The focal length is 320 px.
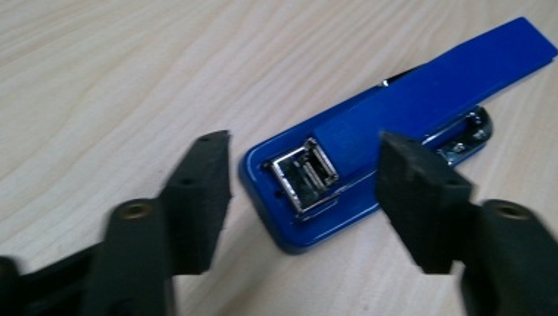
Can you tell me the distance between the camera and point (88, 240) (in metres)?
0.119

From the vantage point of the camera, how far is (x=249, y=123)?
15.4 cm

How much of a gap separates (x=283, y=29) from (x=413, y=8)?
0.104m

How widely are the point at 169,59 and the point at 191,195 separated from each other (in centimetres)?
11.2

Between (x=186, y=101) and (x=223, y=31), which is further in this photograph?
(x=223, y=31)

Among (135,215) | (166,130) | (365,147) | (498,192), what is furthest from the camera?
(498,192)

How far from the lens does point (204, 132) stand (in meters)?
0.148

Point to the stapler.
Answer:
[399,135]

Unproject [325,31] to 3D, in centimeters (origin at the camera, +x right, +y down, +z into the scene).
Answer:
(2.9, -7.8, 19.3)

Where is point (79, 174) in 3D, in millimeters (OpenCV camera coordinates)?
(-81, 7, 128)

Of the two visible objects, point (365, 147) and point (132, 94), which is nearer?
point (365, 147)

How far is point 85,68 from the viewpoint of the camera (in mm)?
150

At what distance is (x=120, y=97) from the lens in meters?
0.147

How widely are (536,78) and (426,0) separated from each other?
0.093 metres

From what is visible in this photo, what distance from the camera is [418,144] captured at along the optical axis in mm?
91

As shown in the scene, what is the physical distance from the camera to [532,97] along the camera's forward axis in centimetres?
20.4

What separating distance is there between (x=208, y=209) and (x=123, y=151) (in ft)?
0.259

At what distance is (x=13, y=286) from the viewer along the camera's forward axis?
0.058 m
